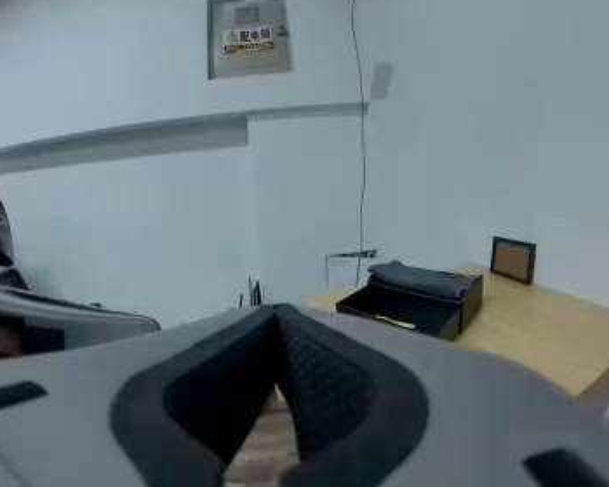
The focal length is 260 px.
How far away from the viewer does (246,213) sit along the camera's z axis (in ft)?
4.660

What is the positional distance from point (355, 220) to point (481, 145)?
76.3 centimetres

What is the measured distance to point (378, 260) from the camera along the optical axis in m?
1.471

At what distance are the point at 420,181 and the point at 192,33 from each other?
142.9 centimetres

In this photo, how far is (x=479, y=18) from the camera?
1.763ft

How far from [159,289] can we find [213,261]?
1.267 feet

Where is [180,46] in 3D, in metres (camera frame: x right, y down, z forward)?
(-0.676, -1.056, 1.063)

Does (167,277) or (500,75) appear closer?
(500,75)

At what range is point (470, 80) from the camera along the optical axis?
0.677 meters

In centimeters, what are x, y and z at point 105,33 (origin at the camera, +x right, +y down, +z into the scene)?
(-120.2, -120.5, 97.4)

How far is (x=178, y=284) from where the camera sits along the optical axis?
145.8 centimetres

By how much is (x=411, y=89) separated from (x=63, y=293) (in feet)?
7.769

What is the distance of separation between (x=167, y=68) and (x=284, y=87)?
2.174 feet

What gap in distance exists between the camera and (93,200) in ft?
4.257

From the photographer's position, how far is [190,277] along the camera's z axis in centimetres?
145.7

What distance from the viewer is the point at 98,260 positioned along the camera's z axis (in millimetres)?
1374

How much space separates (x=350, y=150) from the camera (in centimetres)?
133.4

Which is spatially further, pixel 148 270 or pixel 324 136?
pixel 148 270

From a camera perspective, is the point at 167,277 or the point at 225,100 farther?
the point at 167,277

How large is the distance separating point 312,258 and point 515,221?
3.123 ft

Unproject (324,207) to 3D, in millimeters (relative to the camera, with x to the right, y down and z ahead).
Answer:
(107, -185, 1376)
